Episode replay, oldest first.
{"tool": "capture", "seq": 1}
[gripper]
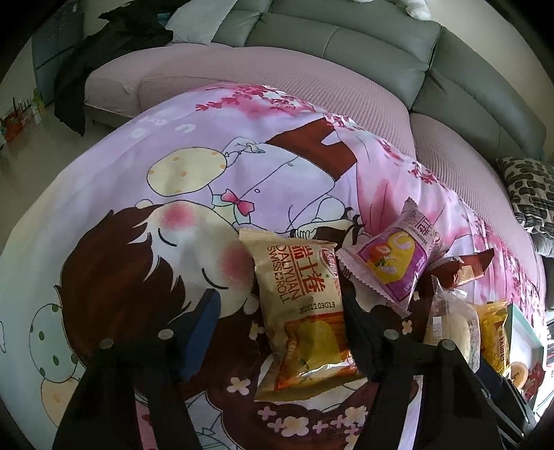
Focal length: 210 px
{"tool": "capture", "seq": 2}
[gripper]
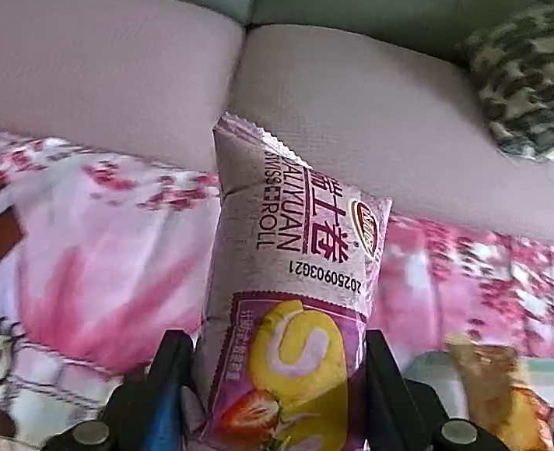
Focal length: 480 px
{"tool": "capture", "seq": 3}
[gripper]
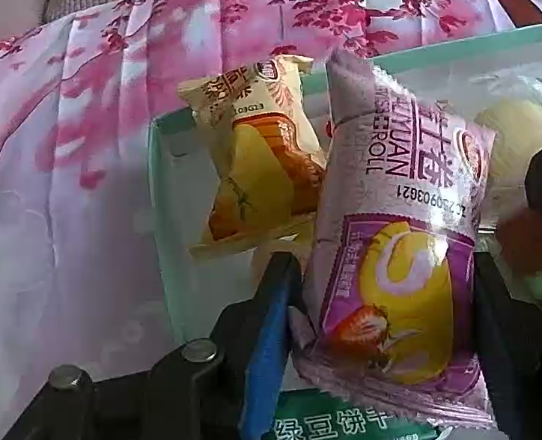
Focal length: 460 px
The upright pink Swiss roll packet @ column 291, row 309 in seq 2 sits 101 mm from the camera.
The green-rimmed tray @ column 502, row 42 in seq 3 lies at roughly 219 mm from the camera.
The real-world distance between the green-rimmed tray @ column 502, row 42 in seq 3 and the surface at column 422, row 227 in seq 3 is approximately 182 mm.
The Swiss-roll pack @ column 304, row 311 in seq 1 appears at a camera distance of 95 mm.
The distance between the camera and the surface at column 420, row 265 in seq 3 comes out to 97 mm.
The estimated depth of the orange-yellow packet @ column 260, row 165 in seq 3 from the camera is 161 mm.
